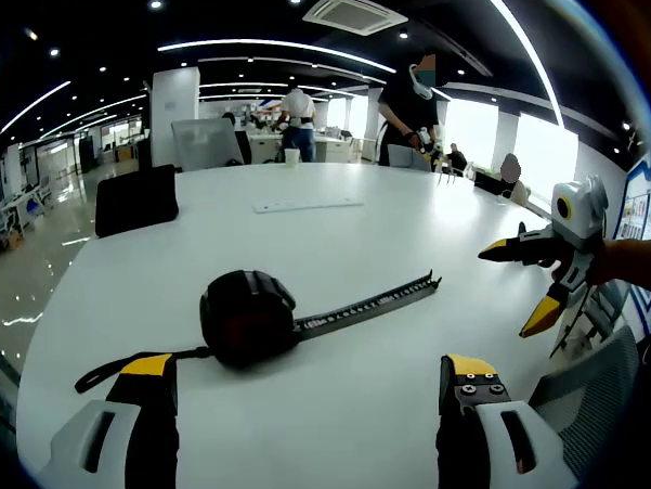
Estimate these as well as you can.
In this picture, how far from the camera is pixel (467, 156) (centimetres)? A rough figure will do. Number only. 444
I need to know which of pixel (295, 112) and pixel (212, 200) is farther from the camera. pixel (295, 112)
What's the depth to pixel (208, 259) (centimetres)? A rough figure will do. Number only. 33
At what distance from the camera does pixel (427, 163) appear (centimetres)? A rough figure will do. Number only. 144
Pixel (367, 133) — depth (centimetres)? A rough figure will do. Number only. 559
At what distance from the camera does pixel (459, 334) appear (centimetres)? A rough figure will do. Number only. 25
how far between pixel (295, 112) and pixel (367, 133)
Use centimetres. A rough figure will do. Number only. 398
